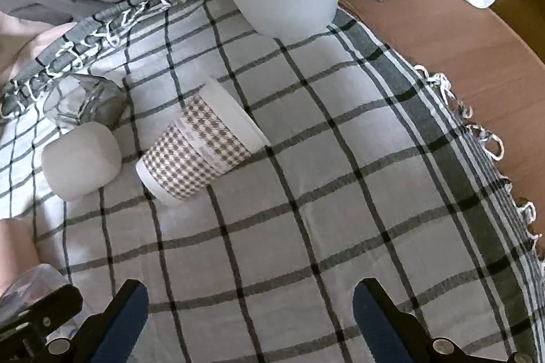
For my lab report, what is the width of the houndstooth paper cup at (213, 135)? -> About 55 mm
